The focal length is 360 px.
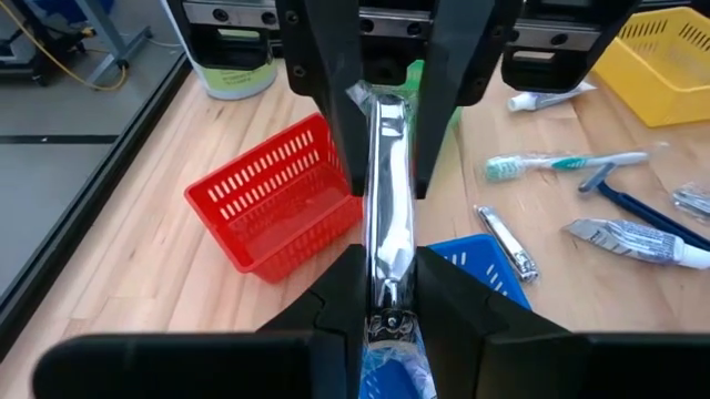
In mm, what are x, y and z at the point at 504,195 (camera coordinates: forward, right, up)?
(347, 142, 7)

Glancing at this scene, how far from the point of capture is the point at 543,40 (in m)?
0.151

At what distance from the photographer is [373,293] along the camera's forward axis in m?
0.093

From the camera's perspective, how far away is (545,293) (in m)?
0.282

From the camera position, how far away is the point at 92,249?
35.0 cm

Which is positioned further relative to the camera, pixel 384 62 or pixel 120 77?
pixel 120 77

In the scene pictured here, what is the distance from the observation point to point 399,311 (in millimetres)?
92

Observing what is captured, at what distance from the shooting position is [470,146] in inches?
15.49

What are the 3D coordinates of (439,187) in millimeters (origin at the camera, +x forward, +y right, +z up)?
(361, 82, 15)

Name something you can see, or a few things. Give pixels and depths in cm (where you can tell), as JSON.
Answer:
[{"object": "clear crinkled wrapper", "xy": [387, 211]}, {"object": "red basket", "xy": [272, 200], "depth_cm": 36.5}]

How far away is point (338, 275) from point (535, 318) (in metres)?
0.042

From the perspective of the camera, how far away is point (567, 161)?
35.6 cm

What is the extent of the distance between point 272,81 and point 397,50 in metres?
0.383

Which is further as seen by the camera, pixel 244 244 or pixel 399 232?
pixel 244 244

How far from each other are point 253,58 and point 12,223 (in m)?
2.027

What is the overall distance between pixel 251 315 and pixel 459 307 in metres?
0.260

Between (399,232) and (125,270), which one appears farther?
(125,270)

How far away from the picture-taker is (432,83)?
0.117 metres
